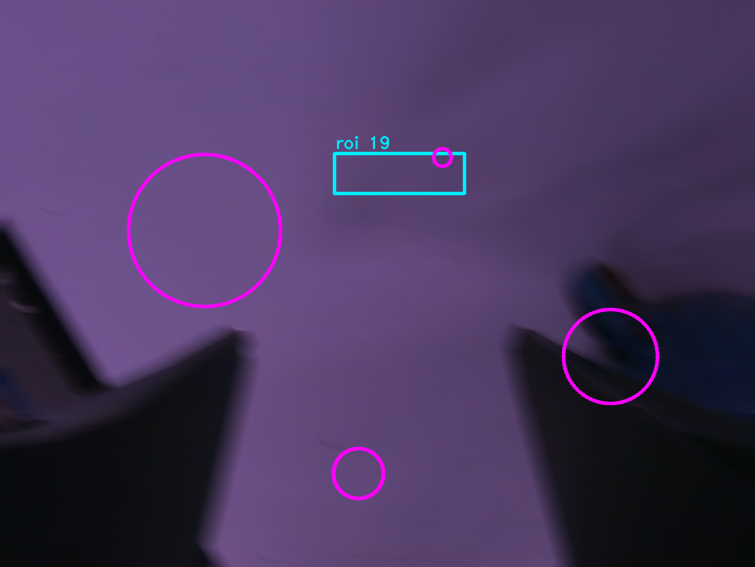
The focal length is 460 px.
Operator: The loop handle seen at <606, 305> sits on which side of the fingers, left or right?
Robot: Right.
